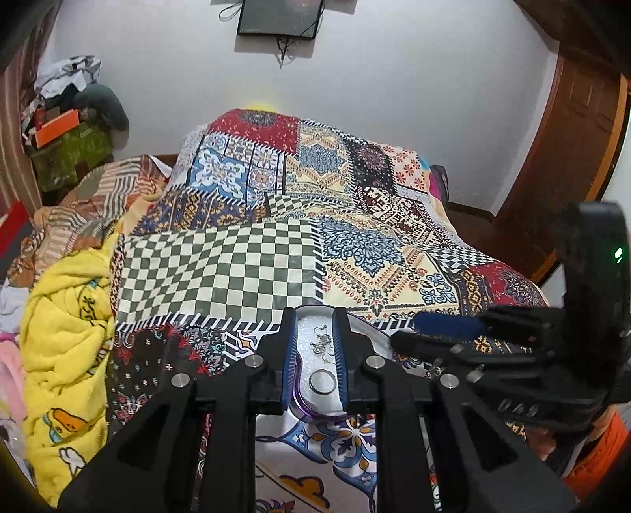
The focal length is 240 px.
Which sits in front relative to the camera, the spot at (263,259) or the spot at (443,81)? The spot at (263,259)
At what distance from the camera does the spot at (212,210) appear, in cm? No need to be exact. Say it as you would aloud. Forty-one centimetres
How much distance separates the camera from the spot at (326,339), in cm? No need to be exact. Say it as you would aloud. Twenty centimetres
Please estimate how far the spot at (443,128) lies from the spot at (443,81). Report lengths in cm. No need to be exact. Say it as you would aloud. Thirty-four centimetres
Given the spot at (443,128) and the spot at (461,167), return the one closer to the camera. The spot at (443,128)
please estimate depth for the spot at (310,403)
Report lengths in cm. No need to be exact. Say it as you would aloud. Fifteen centimetres
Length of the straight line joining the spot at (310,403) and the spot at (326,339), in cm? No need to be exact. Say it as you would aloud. Six centimetres
